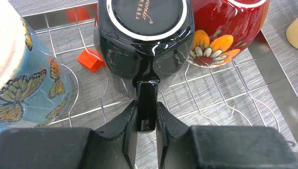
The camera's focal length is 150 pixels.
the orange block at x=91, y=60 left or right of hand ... left
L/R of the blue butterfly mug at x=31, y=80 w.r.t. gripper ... left
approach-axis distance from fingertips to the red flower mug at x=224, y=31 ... 5 centimeters
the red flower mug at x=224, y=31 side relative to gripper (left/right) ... right
